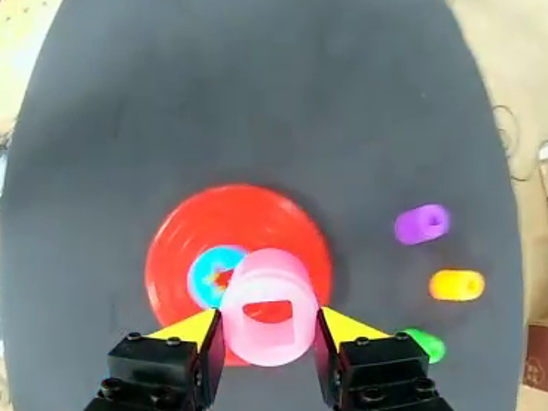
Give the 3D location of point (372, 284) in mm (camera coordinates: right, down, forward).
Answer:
(97, 79, 296)

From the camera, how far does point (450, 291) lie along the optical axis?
0.887 ft

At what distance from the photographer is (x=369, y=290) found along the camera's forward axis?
0.29 meters

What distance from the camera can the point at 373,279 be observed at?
0.30 metres

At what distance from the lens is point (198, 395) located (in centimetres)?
7.8

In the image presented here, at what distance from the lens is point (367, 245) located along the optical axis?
0.30m

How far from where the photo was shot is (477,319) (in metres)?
0.29

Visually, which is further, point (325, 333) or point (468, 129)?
point (468, 129)

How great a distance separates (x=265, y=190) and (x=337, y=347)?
213 millimetres

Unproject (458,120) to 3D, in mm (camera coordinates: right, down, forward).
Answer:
(227, -104, 331)

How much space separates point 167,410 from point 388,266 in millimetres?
277

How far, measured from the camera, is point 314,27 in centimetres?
35.3

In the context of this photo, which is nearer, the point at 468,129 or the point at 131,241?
the point at 131,241

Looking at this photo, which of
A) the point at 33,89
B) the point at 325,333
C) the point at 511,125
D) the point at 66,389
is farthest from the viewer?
the point at 511,125

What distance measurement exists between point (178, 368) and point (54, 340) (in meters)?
0.34

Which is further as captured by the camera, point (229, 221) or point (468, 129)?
point (468, 129)

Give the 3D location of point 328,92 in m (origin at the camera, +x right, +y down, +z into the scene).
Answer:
(0.062, -0.127, 0.335)

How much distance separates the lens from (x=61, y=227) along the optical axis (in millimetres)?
302

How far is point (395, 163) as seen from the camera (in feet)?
1.05

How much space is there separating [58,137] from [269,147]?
26.7 cm

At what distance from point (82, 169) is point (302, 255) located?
0.26m

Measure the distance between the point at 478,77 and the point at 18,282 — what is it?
66.8 centimetres

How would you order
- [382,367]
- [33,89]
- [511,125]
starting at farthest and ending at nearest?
[511,125] → [33,89] → [382,367]
